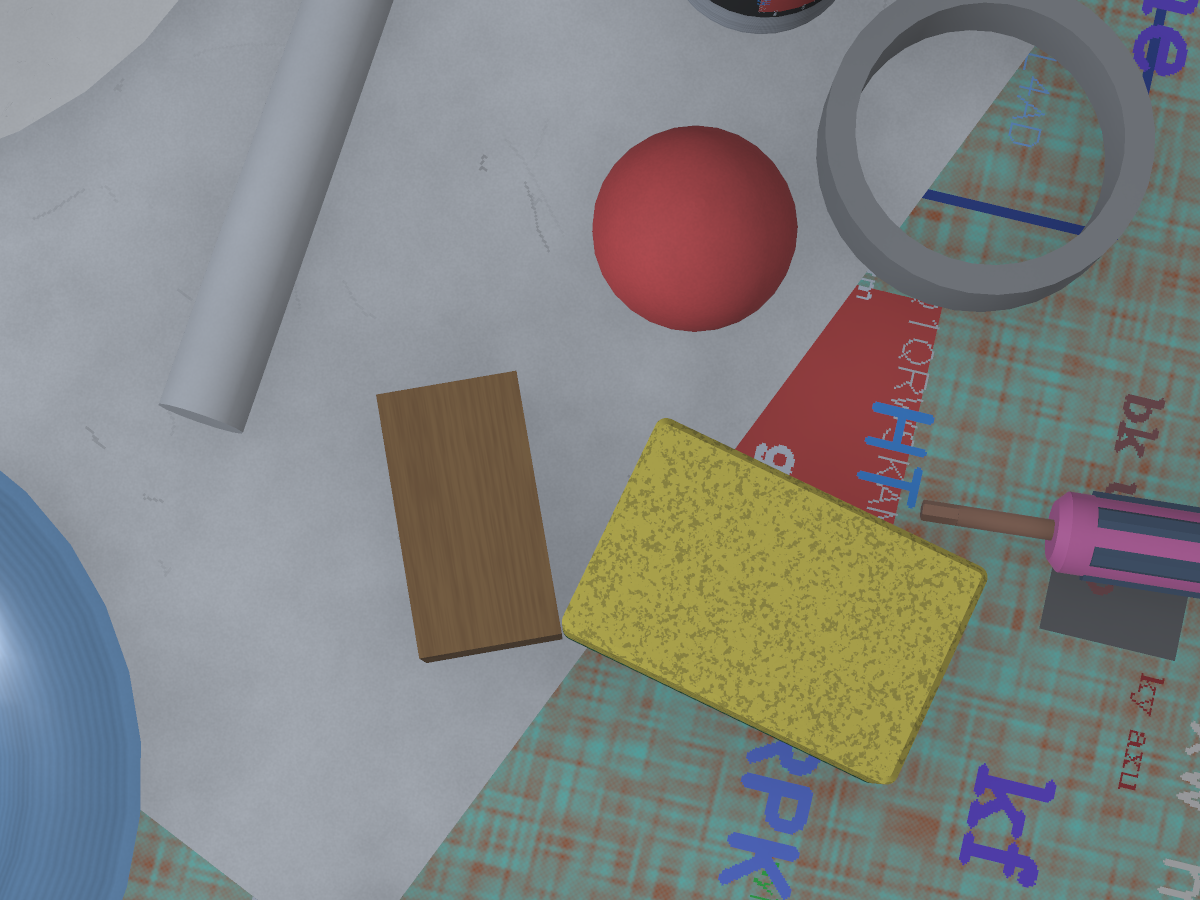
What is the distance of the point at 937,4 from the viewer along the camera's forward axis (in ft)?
2.05

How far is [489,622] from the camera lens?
0.59 m

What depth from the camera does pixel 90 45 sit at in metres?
0.63

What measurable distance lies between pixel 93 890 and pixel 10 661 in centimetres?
6.7

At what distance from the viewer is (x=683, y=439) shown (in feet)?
1.95

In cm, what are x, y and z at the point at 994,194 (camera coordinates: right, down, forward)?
(11.5, -7.4, 64.3)

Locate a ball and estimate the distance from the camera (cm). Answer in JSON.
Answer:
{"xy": [694, 228], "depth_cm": 58.3}

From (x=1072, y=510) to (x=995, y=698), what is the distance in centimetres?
5.9

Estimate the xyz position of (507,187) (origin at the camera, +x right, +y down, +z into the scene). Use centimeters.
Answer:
(-2.7, -7.6, 64.2)

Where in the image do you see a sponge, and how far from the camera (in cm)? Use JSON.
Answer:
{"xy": [774, 603], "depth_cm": 58.9}

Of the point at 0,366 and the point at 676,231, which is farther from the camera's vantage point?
the point at 0,366

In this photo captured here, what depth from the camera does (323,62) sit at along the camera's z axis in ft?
2.03

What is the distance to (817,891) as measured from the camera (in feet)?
2.02

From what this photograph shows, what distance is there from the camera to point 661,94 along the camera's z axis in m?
0.65

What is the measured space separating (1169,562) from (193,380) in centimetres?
27.3

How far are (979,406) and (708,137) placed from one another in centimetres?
11.4

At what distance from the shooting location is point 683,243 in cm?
58.4
